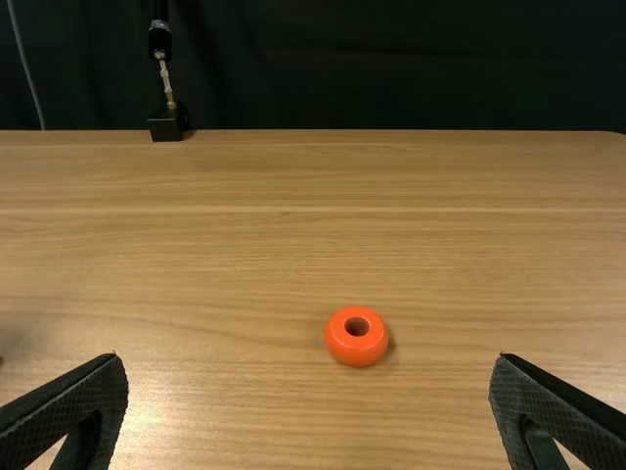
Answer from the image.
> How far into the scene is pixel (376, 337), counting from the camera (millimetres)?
Roughly 252 mm.
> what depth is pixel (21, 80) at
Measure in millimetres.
It's roughly 670 mm from the lens.
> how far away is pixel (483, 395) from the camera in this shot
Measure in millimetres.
240 mm from the camera.
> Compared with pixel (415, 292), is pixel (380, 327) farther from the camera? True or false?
False
